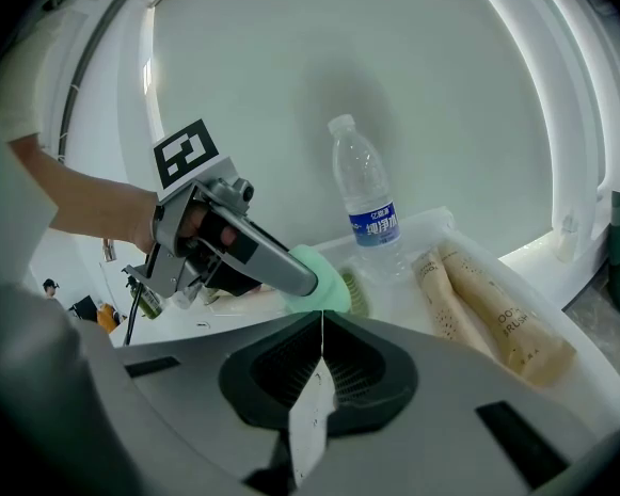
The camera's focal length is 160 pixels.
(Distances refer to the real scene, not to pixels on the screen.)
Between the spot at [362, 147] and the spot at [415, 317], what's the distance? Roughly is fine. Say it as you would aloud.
One hundred ninety-nine millimetres.
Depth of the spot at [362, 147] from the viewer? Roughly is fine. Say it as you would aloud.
One hundred fifty-eight millimetres.
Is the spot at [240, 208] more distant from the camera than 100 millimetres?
Yep.
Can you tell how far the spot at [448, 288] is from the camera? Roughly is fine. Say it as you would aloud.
One hundred thirty-five millimetres.
